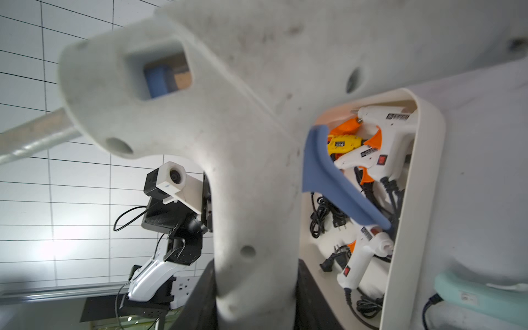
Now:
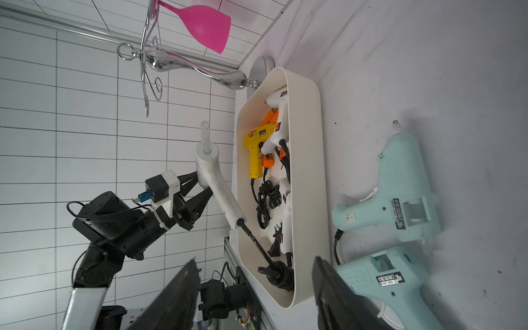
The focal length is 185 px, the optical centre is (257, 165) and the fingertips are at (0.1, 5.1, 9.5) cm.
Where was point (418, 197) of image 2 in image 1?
out of view
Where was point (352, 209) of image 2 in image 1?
[476, 292]
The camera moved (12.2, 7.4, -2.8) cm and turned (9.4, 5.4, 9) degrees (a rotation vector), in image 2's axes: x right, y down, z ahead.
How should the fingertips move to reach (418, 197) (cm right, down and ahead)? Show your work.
Match in image 1: out of view, so can't triangulate
Estimated depth ≈ 17.9 cm
Right of the camera ≈ 15.7 cm
Down from the camera ≈ 3.0 cm
Offset = (right, down, depth) − fingertips = (15.7, 3.0, 17.9) − (0.1, 5.1, 9.5) = (15.6, -2.1, 8.4) cm
Is that point where the fingertips would close? no
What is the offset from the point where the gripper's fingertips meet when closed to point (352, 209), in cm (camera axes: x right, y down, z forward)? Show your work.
Match in image 1: (476, 292)
Lens distortion: small
With the camera's turn undone = (476, 292) rotated by (-9.4, -5.4, -9) degrees = (478, 288)
Parallax in x = 478 − 352 = 126 px
Pixels from centre = 478 − 257 = 221 px
Depth = (focal length × move right − pixels from centre × move ahead) / parallax = (185 × 12.2 − 221 × (-2.8)) / 126 = (2257 − (-618.8)) / 126 = 2875.8 / 126 = 22.8 cm
Right of the camera ≈ 11.8 cm
Down from the camera ≈ 5.2 cm
Offset = (right, down, depth) − fingertips = (11.8, 5.2, 22.8) − (0.1, 5.1, 9.5) = (11.7, 0.1, 13.3) cm
Is that point where the fingertips would close? no
